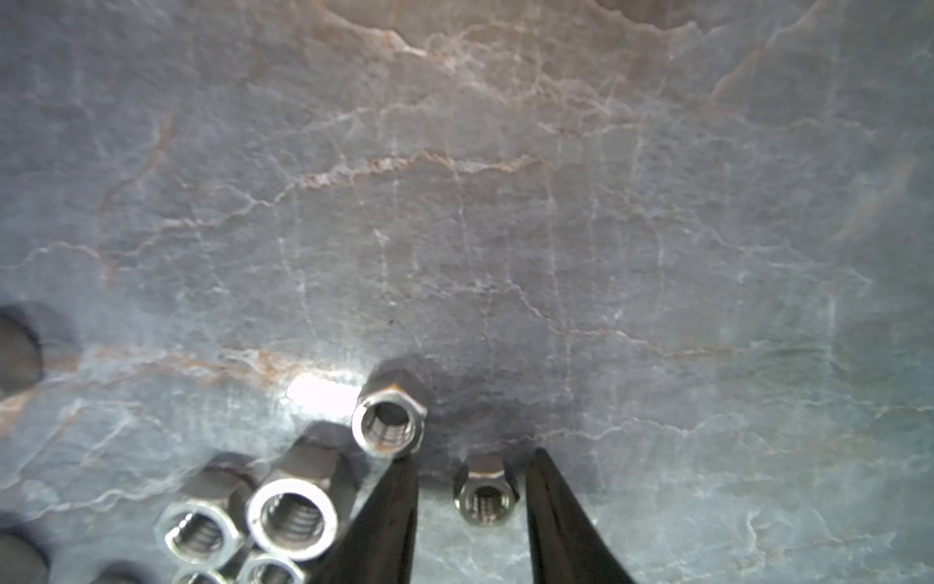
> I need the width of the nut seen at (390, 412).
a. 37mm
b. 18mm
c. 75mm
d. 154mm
b
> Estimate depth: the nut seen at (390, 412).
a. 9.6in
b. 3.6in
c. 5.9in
b
